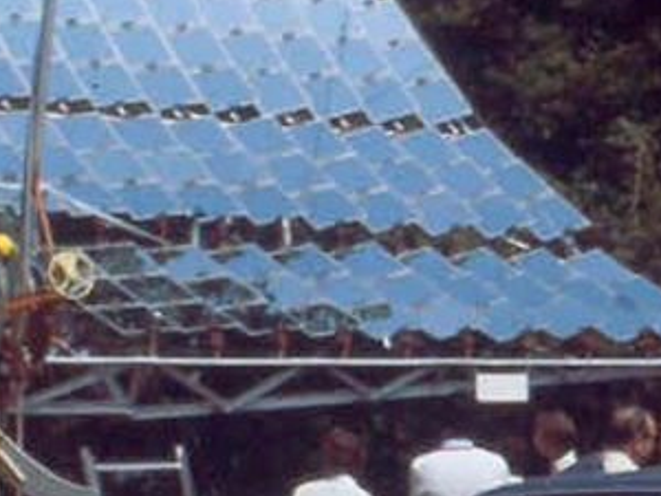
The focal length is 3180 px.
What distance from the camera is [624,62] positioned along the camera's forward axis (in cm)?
3534

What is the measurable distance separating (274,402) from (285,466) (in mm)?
9076

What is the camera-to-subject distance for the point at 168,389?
78.5 feet

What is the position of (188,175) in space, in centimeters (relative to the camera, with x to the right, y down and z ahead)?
(-96, -49, 2148)

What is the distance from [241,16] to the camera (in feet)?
77.6

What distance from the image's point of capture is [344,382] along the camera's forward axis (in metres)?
22.3

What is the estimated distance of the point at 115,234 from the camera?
21.2 meters

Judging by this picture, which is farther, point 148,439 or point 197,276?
point 148,439

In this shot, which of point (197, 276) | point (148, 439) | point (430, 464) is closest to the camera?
point (430, 464)

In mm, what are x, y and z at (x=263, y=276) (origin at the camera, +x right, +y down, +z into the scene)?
(-440, 188, 20839)

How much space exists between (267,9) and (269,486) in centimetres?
796

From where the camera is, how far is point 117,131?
21960 mm

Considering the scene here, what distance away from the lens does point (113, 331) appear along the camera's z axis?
19750mm

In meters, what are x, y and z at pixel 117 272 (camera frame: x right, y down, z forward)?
(-1.37, 0.16, 20.55)

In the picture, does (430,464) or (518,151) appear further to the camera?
(518,151)

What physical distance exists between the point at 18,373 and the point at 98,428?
576 inches

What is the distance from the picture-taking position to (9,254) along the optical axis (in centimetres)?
1575

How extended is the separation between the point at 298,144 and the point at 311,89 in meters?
0.85

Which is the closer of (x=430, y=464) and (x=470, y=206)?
(x=430, y=464)

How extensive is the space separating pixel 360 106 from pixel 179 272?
3.09m

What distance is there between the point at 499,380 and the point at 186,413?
6.83ft

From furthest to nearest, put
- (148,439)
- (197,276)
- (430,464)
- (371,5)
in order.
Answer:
(148,439) → (371,5) → (197,276) → (430,464)

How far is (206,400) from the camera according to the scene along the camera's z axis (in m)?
21.1
